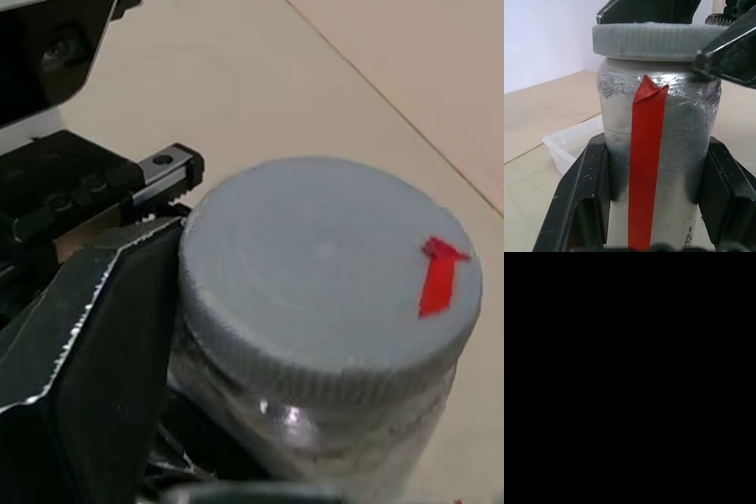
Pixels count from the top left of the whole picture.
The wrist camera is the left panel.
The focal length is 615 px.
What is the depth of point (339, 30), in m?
0.61
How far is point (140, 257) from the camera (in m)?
0.08
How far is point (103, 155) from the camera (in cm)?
15.7
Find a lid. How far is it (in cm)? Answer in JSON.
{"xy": [328, 266], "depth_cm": 8.8}
